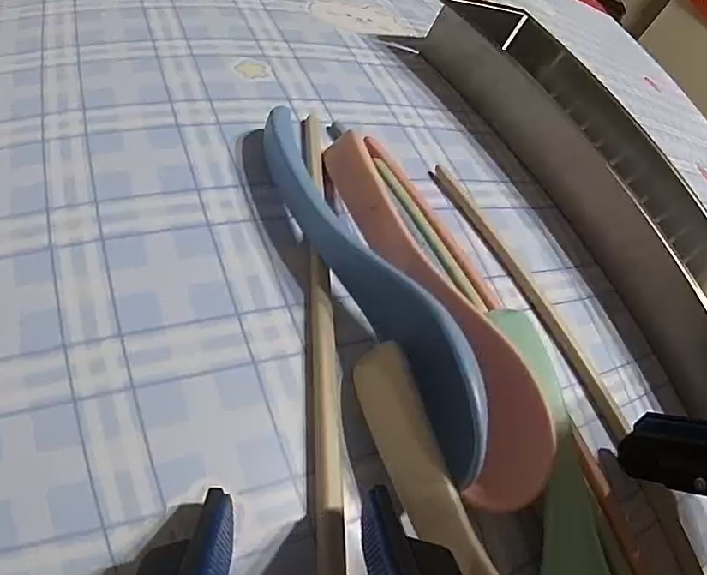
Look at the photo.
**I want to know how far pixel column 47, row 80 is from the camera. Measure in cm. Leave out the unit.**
18

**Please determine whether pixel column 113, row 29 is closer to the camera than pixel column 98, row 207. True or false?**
false

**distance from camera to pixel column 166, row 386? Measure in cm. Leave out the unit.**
13

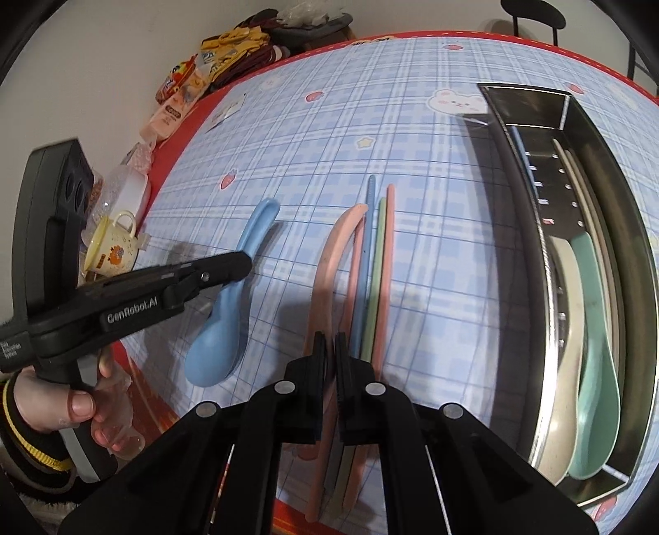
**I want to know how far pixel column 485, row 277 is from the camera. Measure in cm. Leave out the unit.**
13

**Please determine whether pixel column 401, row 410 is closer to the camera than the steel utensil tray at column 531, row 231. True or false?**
true

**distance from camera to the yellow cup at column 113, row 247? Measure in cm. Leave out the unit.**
29

